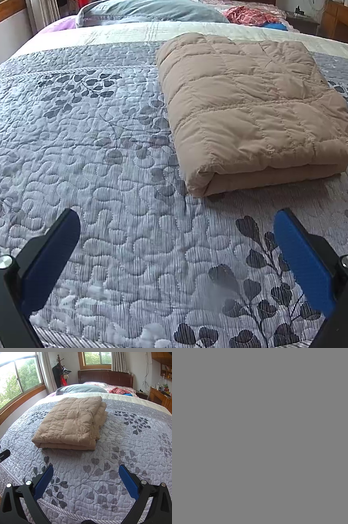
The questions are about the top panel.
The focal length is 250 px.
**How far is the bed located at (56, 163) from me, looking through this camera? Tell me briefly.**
Depth: 29.6 centimetres.

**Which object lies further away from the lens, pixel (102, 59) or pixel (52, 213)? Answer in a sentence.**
The more distant is pixel (102, 59).

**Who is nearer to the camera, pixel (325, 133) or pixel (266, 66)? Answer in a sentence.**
It's pixel (325, 133).

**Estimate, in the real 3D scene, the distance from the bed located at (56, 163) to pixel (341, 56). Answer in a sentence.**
They're about 77.8 centimetres apart.

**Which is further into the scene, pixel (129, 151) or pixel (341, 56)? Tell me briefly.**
Pixel (341, 56), I'd say.

